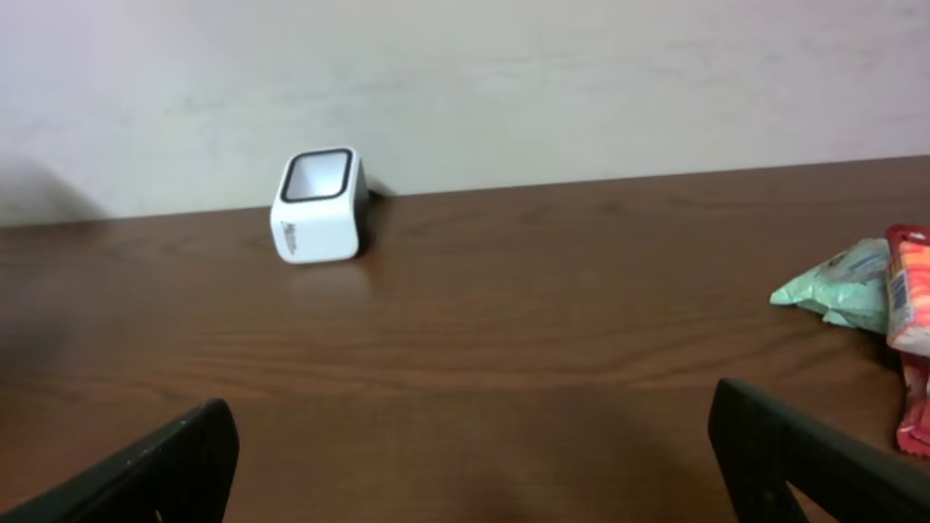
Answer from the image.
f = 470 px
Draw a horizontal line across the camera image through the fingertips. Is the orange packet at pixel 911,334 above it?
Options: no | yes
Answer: yes
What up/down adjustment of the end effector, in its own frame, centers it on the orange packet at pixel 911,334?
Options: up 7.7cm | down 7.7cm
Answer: down 7.7cm
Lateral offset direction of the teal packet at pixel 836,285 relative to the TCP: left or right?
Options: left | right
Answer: right
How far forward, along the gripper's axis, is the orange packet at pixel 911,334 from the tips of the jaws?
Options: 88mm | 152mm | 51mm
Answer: 152mm
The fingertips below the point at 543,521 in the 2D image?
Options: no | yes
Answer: no
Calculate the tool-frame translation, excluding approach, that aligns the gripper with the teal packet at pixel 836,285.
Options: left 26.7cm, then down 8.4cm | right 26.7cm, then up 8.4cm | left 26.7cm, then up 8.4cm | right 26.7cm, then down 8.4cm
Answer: right 26.7cm, then down 8.4cm
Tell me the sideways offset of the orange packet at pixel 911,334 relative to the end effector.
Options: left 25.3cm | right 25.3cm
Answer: right 25.3cm
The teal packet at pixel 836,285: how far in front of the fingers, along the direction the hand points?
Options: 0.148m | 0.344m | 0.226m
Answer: 0.226m
